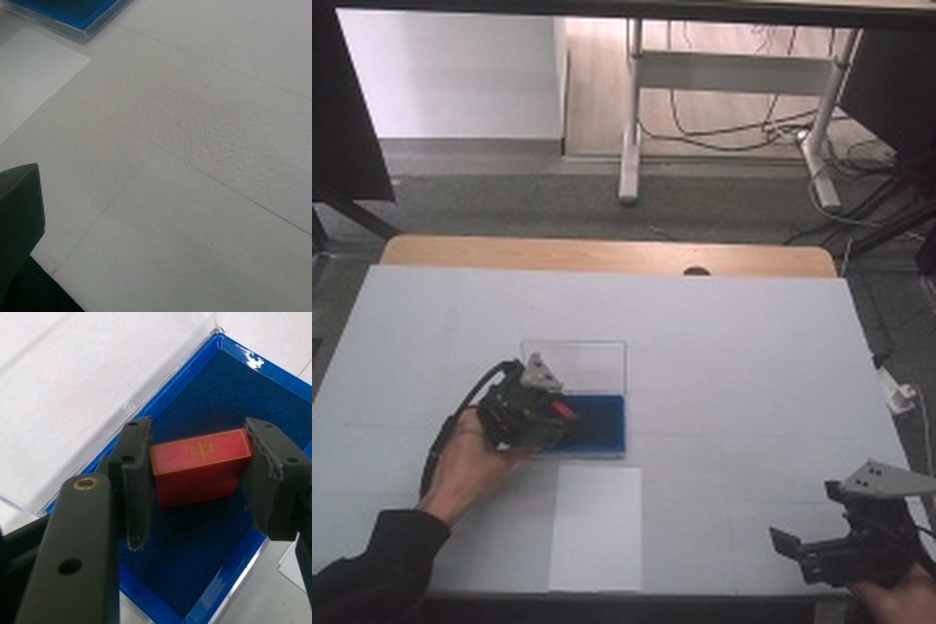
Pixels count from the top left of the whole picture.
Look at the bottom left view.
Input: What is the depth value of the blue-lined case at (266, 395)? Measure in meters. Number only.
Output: 0.140
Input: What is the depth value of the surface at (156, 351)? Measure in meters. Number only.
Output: 0.174
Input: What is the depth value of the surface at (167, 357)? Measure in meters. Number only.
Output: 0.172
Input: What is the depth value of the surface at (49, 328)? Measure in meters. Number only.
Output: 0.188
